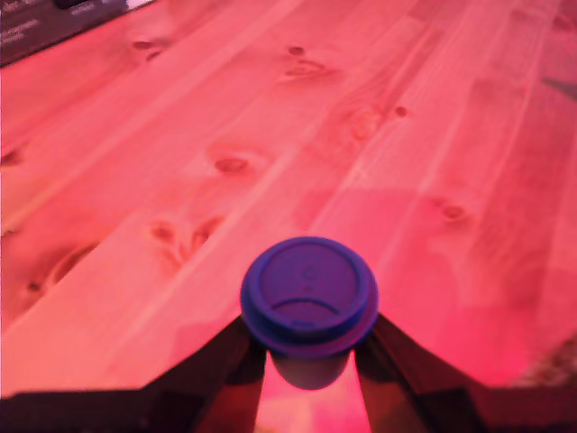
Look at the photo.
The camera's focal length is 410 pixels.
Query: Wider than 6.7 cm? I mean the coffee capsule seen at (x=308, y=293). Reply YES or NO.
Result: NO
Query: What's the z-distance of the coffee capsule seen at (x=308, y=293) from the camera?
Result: 10.1 cm
